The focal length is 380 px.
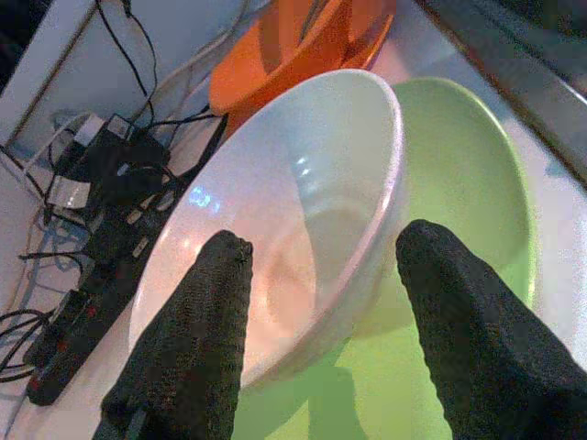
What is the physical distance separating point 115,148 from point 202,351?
1.736ft

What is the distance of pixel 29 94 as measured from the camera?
542mm

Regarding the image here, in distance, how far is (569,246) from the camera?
137mm

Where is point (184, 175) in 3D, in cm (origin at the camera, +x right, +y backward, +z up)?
(-13.9, -46.0, 5.8)

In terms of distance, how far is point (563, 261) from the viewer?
5.34 inches

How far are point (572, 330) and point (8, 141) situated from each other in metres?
0.749

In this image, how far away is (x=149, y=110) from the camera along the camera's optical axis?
56.5cm

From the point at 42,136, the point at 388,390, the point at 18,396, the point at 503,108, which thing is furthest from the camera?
the point at 42,136

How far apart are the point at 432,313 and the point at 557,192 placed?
10.6cm

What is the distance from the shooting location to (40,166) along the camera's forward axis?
58.3 centimetres

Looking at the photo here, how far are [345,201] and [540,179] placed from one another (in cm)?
9.0

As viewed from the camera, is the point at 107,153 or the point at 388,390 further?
the point at 107,153

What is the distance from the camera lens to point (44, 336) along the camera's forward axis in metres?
0.413

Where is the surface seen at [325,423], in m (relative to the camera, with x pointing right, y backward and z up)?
(0.012, -0.159, -0.088)

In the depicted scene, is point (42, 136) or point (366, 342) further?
point (42, 136)

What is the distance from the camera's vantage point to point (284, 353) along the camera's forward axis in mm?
106

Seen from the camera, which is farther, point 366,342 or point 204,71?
point 204,71

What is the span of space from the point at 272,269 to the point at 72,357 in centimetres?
33.0

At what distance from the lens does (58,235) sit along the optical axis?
1.885 ft

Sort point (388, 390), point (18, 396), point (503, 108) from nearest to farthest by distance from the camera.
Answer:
point (388, 390)
point (503, 108)
point (18, 396)

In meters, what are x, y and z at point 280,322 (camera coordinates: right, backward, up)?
(-0.008, -0.188, -0.051)

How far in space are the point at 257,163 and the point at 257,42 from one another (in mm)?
238

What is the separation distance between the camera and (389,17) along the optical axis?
31.6 cm
